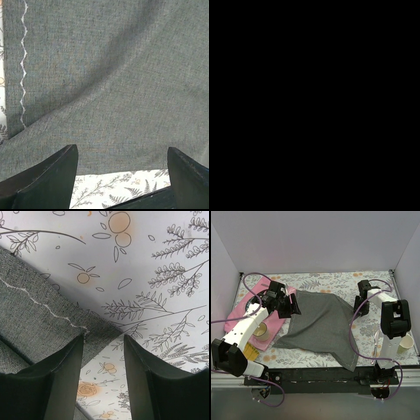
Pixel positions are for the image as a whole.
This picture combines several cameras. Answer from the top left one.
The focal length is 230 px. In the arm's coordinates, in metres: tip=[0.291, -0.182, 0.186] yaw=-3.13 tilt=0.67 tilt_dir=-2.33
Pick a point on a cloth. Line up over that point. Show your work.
Cloth: pixel (128, 67)
Going straight down, the gripper lands at: (58, 89)
Error right in the picture ≈ 0.097 m
Error up in the picture ≈ 0.017 m
Picture right, in the arm's axes = (cos(yaw), sin(yaw)) = (cos(-3.13), sin(-3.13)) = (-1.000, -0.012)
Picture up, in the arm's axes = (-sin(yaw), cos(yaw)) = (0.012, -1.000)
Move = error right · picture right + error up · picture up = 0.097 · (-1.000, -0.012) + 0.017 · (0.012, -1.000) = (-0.097, -0.018) m
Target = tip + move = (0.291, -0.182) + (-0.097, -0.018) = (0.194, -0.200) m
Length of the move = √((-0.097)² + (-0.018)²) = 0.099 m
Lined up before the move (within 0.02 m)? 0.099 ≥ 0.02, so no
